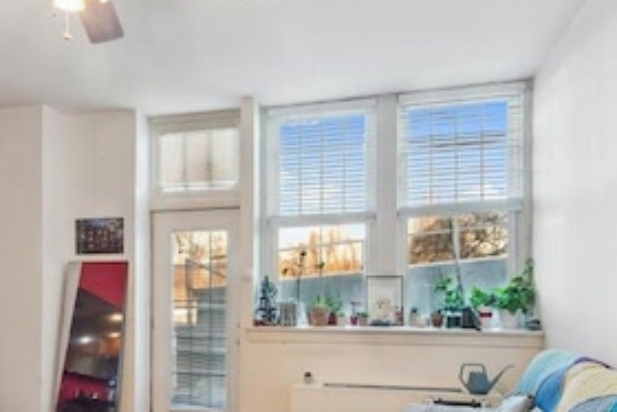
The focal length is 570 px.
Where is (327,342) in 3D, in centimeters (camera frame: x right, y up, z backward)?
(11, -98, -407)

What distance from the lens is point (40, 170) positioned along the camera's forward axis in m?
4.16

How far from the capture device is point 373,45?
346 cm

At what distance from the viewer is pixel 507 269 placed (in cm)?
427

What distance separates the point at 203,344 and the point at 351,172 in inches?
71.2

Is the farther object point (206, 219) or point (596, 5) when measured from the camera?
point (206, 219)

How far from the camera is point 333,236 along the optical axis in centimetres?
447

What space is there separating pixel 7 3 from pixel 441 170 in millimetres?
3052

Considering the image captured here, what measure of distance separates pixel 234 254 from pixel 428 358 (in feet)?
5.37

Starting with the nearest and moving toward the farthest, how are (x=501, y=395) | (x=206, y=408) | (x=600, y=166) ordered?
(x=600, y=166) < (x=501, y=395) < (x=206, y=408)

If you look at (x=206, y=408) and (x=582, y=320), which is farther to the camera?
(x=206, y=408)

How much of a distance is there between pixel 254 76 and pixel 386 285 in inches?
70.0

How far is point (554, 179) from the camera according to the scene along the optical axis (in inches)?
143

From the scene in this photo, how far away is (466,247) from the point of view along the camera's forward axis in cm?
431

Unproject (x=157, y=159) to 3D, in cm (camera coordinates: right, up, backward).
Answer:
(-130, 38, -473)

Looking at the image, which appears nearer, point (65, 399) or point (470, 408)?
point (470, 408)

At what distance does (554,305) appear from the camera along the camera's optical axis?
3.61 meters

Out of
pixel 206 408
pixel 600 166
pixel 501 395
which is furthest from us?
pixel 206 408

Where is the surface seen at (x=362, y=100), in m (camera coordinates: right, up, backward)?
(0.37, 0.79, -4.48)

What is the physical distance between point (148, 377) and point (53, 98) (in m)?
2.32

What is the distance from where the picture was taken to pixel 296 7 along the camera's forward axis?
2.93 meters

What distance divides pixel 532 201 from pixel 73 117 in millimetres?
3565

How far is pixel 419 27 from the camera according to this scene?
326 cm
